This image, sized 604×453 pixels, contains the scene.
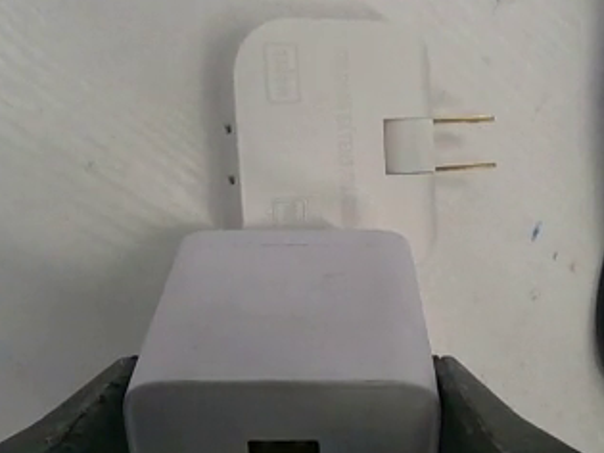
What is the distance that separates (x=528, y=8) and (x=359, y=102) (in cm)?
7.0

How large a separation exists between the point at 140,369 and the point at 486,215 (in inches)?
5.12

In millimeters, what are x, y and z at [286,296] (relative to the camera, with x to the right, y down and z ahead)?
(-3, 14, 144)

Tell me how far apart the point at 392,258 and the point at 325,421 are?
0.160 feet

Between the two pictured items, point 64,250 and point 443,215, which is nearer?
point 64,250

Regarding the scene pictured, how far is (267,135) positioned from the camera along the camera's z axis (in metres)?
0.189

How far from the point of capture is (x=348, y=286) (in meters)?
0.147

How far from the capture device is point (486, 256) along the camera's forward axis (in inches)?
8.71

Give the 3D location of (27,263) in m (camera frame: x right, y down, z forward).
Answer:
(-0.065, 0.009, 0.178)

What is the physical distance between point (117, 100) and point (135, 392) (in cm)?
8.8

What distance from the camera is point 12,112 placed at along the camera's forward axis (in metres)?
0.177

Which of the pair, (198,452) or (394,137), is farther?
(394,137)

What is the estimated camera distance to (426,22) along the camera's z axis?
21.3cm

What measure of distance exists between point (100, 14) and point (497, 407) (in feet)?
0.430

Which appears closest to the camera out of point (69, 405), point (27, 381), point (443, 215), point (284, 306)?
point (69, 405)

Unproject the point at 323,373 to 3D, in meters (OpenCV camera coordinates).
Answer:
(0.003, 0.024, 0.119)

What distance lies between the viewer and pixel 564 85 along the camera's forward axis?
0.753 feet

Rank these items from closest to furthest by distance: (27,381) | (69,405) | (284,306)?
(69,405), (284,306), (27,381)

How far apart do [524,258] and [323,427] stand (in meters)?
0.126

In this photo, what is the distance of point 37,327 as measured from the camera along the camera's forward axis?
0.588ft

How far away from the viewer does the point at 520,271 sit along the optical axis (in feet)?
0.741

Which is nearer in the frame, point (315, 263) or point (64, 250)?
point (315, 263)

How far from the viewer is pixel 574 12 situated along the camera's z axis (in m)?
0.230
